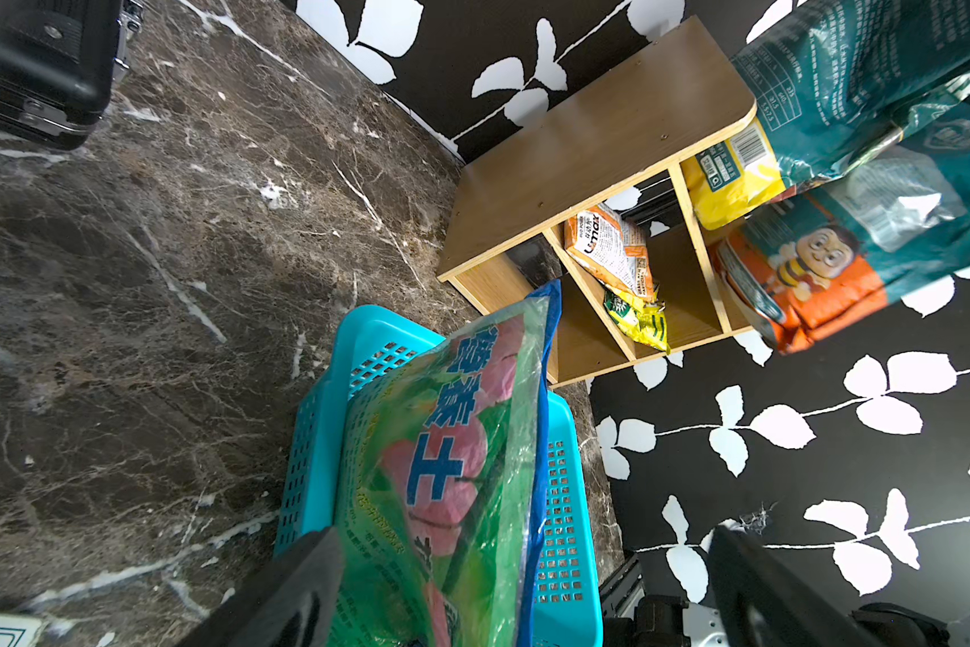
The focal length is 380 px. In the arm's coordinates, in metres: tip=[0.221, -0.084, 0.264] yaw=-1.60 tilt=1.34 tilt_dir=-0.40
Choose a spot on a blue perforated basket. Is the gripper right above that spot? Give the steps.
Blue perforated basket: pixel (379, 339)
Where the gripper would land: (130, 603)
Error right in the picture ≈ 0.037 m
Error up in the picture ≈ 0.147 m
Picture right, in the arm's axes = (cos(yaw), sin(yaw)) = (cos(-1.60), sin(-1.60)) = (-0.029, -1.000)
Picture up, in the arm's axes = (-sin(yaw), cos(yaw)) = (1.000, -0.029)
Move = error right · picture right + error up · picture up = 0.037 · (-0.029, -1.000) + 0.147 · (1.000, -0.029) = (0.146, -0.041) m
Target = tip + move = (0.221, -0.084) + (0.146, -0.041) = (0.367, -0.125) m
Length of the move = √(0.146² + (-0.041)²) = 0.152 m
Lined up (within 0.02 m)? 0.152 ≥ 0.02, so no
